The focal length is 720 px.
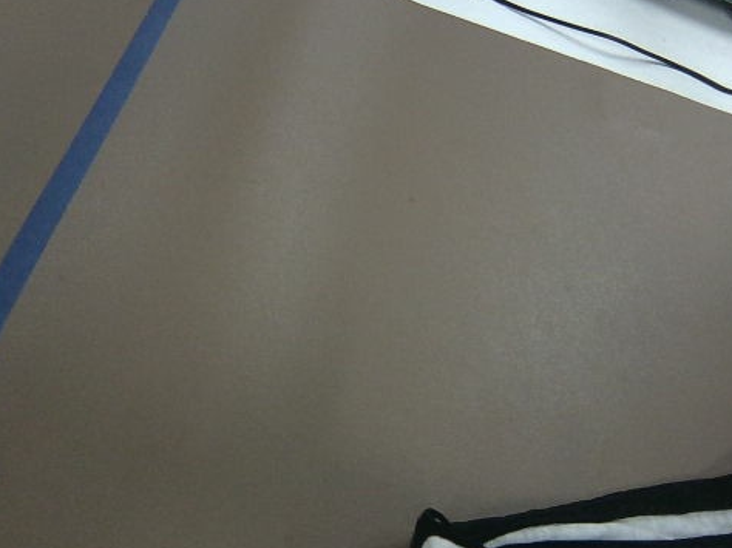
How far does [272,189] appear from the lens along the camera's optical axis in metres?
0.273

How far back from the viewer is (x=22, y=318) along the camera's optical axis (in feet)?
0.744

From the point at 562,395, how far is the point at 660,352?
50 millimetres

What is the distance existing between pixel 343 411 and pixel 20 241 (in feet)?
0.394

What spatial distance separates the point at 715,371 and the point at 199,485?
200mm

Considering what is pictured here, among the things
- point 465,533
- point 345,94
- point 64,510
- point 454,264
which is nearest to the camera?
point 64,510

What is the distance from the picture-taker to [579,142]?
0.326 metres

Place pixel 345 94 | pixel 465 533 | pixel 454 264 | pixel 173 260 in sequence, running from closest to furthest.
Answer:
pixel 465 533 < pixel 173 260 < pixel 454 264 < pixel 345 94

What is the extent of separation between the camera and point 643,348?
27.8 cm

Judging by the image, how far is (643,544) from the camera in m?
0.235

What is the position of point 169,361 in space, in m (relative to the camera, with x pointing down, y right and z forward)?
(0.028, -0.063, 0.231)

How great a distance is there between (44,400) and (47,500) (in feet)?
0.097

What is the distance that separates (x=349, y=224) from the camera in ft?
0.898

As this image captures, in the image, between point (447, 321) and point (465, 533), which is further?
point (447, 321)

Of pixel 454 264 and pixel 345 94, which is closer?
pixel 454 264

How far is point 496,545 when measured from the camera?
225 millimetres

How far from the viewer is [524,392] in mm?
256

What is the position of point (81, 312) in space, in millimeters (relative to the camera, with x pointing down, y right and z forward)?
(12, -91, 232)

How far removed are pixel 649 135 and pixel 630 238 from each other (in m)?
0.066

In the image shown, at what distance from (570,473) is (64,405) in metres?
0.165

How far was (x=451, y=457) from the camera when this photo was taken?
23.8 centimetres

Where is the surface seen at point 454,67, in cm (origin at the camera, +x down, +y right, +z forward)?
(-9.6, 4.1, 33.1)
